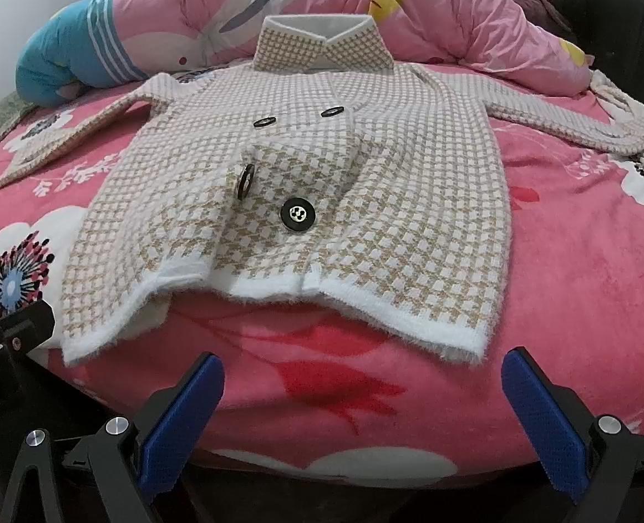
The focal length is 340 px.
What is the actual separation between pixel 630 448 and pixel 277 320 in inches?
8.16

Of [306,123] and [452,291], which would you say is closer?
[452,291]

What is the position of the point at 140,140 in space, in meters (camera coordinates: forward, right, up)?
(0.389, -0.244, 0.157)

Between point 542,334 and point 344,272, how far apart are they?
0.15m

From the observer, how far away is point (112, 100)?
59.5cm

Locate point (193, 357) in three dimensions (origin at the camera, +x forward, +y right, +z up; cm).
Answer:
(22.2, -9.1, -6.6)

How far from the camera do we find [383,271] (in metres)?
0.22

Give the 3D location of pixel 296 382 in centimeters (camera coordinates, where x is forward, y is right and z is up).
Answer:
(21.1, -1.8, -7.7)

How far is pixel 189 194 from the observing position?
8.97 inches

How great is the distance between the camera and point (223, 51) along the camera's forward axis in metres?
0.68

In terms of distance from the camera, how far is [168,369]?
0.739 feet

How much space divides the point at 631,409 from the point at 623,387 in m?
0.03

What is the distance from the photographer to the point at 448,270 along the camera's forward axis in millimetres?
231

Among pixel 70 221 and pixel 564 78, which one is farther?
pixel 564 78

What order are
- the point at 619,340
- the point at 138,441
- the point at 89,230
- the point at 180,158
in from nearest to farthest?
the point at 138,441
the point at 619,340
the point at 89,230
the point at 180,158

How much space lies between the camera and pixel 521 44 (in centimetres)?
52.8

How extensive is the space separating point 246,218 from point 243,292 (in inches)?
2.43

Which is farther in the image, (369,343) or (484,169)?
(484,169)

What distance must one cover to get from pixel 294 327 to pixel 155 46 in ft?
2.47

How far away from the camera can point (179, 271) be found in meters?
0.20

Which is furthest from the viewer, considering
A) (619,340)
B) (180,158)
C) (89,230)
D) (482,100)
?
(482,100)

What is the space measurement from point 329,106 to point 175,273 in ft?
1.00

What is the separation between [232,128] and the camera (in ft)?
1.26
